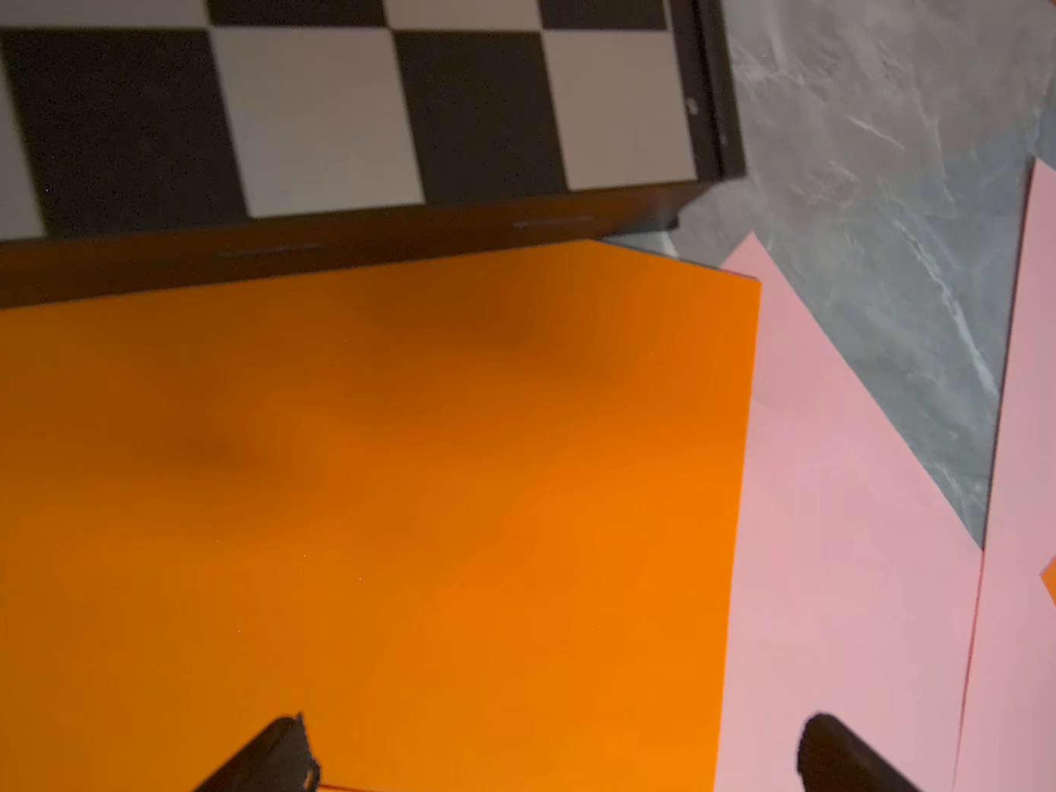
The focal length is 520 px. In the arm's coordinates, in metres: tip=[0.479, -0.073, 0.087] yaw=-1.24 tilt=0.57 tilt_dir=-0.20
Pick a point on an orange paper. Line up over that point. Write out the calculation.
Orange paper: at (397, 518)
Spot straight below the gripper: (492, 632)
Gap right in the picture: about -0.028 m
Gap up in the picture: about 0.034 m
Picture right, in the arm's axes = (cos(yaw), sin(yaw)) = (cos(-1.24), sin(-1.24)) = (0.325, -0.946)
Picture up, in the arm's axes = (-sin(yaw), cos(yaw)) = (0.946, 0.325)
Move = gap right * picture right + gap up * picture up = -0.028 * (0.325, -0.946) + 0.034 * (0.946, 0.325) = (0.023, 0.038) m
Target = tip + move = (0.479, -0.073) + (0.023, 0.038) = (0.502, -0.035) m
Distance to move = sqrt(0.023^2 + 0.038^2) = 0.044 m
Lined up before the move (within 0.02 m)? 0.044 >= 0.02, so no
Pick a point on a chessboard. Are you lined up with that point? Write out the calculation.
Chessboard: at (315, 118)
Spot straight below the gripper: (492, 632)
Gap right in the picture: about -0.044 m
Gap up in the picture: about 0.117 m
Picture right, in the arm's axes = (cos(yaw), sin(yaw)) = (cos(-1.24), sin(-1.24)) = (0.325, -0.946)
Picture up, in the arm's axes = (-sin(yaw), cos(yaw)) = (0.946, 0.325)
Move = gap right * picture right + gap up * picture up = -0.044 * (0.325, -0.946) + 0.117 * (0.946, 0.325) = (0.096, 0.080) m
Target = tip + move = (0.479, -0.073) + (0.096, 0.080) = (0.575, 0.007) m
Distance to move = sqrt(0.096^2 + 0.080^2) = 0.125 m
Lined up (within 0.02 m)? 0.125 >= 0.02, so no
